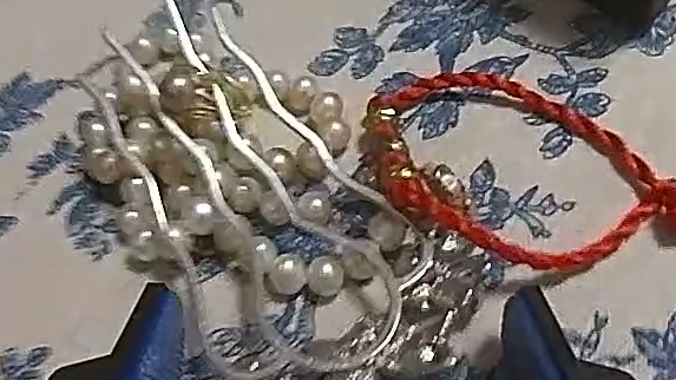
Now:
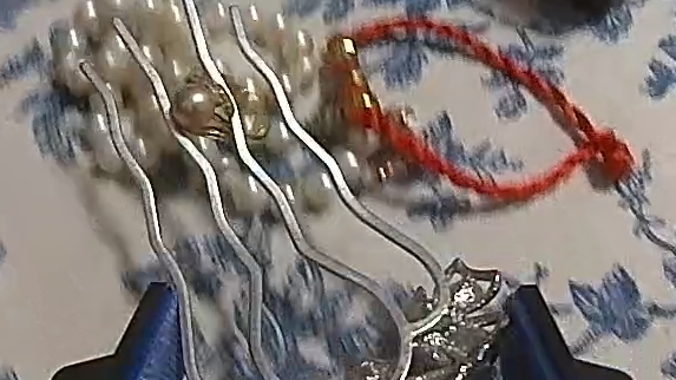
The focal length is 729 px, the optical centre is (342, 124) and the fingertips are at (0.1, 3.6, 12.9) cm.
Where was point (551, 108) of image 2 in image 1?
[599, 143]
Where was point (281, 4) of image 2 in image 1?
[307, 65]
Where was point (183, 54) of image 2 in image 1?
[210, 131]
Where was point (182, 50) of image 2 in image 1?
[209, 126]
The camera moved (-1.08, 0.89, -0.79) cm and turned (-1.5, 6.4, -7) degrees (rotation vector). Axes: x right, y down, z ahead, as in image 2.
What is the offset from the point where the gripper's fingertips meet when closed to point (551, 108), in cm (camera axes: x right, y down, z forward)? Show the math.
Match in image 1: (599, 143)
Lens distortion: too large to triangulate
Estimated depth ~ 17.2 cm
Right of the camera ~ 5.1 cm
Down from the camera ~ -0.4 cm
Offset = (right, down, depth) - fingertips = (5.1, -0.4, 17.2) - (0.1, 3.6, 12.9) = (5.0, -4.0, 4.3) cm
Between the fingers? no
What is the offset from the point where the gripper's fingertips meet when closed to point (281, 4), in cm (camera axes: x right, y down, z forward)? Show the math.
Match in image 1: (307, 65)
Lens distortion: small
Without the rotation = (307, 65) rotated by (1.5, -6.4, 7) degrees = (233, 36)
Shift in x = 233 - 281 = -48 px
Pixels from centre = 233 - 342 = -109 px
Depth = (focal length * move right - pixels from centre * move ahead) / shift = (729 * (-1.08) - (-109) * (-0.79)) / (-48) = (-787.32 - 86.11) / (-48) = -873.43 / (-48) = 18.2 cm
Right of the camera = (x - centre x) * depth / focal length = (281 - 342) * 18.2 / 729 = -1.5 cm
Down from the camera = (y - centre y) * depth / focal length = (4 - 124) * 18.2 / 729 = -3.0 cm
Offset = (right, down, depth) - fingertips = (-1.5, -3.0, 18.2) - (0.1, 3.6, 12.9) = (-1.6, -6.6, 5.3) cm
Between the fingers? no
